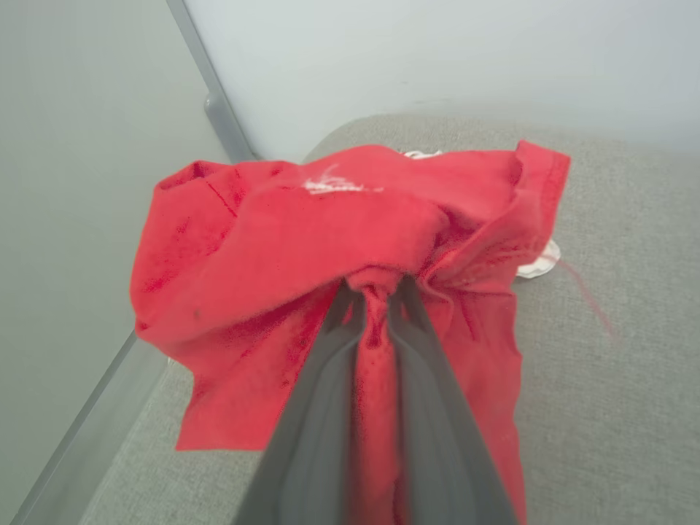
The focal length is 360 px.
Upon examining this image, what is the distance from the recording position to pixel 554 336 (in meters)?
0.203

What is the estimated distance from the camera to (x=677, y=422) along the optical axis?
6.50 inches

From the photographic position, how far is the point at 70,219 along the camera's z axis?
456mm

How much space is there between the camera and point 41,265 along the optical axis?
0.444m

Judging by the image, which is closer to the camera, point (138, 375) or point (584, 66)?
point (584, 66)

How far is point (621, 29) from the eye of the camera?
32.6 cm

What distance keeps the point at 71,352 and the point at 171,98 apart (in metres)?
0.374

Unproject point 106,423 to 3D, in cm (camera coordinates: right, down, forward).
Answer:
(-35.1, 23.2, 54.8)

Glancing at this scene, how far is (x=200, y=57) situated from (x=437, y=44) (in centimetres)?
35.5

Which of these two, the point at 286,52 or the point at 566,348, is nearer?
the point at 566,348

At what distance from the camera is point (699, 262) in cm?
21.2

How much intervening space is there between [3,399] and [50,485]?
14.8 centimetres

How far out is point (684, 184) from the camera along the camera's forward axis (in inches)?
10.08

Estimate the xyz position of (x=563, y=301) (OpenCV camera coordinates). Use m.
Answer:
(0.135, 0.025, 0.214)

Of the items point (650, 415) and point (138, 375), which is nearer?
point (650, 415)

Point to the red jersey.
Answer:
(254, 241)

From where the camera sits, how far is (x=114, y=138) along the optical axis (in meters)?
0.475

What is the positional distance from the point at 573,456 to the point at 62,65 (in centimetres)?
57.2
